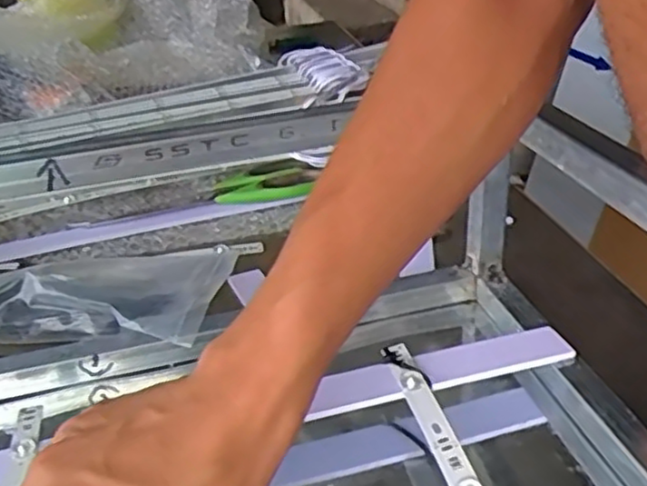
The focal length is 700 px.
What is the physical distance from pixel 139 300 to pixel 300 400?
0.22 meters

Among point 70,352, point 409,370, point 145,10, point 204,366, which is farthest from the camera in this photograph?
point 145,10

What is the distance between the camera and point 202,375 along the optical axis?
11.28 inches

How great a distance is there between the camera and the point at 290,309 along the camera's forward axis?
0.907ft

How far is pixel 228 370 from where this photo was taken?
0.28m

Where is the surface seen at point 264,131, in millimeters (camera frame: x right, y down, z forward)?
(-34, -64, 403)

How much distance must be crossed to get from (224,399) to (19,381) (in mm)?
227

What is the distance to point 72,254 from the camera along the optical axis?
0.60 metres

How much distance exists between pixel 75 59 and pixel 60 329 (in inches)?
19.34

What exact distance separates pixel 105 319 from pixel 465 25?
1.019 ft

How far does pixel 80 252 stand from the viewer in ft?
1.96

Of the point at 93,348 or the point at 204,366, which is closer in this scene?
the point at 204,366

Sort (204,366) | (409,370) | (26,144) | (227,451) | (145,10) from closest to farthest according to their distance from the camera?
(227,451) → (204,366) → (409,370) → (26,144) → (145,10)

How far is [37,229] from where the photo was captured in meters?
0.62

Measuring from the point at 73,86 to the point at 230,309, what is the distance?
0.49 metres

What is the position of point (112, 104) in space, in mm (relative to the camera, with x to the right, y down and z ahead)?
(-248, -162, 820)

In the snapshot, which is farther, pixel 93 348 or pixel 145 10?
pixel 145 10

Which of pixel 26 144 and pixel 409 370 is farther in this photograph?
pixel 26 144

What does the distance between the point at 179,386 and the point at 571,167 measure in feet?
0.72

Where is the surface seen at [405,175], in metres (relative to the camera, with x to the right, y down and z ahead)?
(0.034, -0.028, 0.287)

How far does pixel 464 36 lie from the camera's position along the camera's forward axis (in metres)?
0.28

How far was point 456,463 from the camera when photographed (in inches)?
13.57

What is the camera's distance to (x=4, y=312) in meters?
0.48
